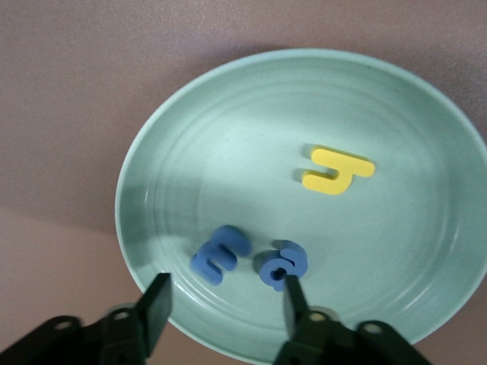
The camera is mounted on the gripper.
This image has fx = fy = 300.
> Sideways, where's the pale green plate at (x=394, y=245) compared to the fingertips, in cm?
right 10.0 centimetres
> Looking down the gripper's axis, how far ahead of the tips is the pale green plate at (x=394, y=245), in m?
0.014 metres
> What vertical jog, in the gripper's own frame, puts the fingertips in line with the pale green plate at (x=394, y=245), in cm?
up 2.5 centimetres
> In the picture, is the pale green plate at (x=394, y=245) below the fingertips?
no
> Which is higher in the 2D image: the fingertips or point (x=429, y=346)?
the fingertips
